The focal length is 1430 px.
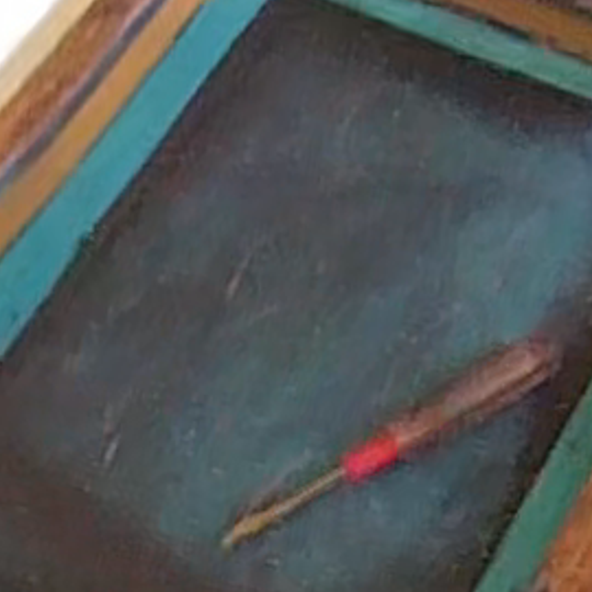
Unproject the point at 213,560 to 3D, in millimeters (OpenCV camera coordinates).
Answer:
(-34, 109, 584)

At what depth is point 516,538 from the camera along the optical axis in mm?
586

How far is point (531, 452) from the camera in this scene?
0.605m

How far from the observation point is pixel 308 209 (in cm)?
69.5

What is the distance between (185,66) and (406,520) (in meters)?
0.265

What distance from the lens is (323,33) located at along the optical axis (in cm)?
73.5

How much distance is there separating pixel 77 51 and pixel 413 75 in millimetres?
165

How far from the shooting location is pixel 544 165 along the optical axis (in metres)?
0.697

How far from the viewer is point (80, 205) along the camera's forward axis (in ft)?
2.252

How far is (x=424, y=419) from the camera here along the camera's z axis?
1.982 ft

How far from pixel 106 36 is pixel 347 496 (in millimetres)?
261

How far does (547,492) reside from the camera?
0.596m

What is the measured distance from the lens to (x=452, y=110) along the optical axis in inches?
28.19

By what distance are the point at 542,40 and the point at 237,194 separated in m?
0.169

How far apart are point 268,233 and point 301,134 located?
0.182ft

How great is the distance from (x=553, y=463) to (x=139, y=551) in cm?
17.9

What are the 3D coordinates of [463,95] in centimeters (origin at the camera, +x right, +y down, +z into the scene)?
(8.3, -9.8, 72.2)

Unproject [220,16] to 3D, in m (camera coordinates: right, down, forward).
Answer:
(-0.038, -0.138, 0.730)
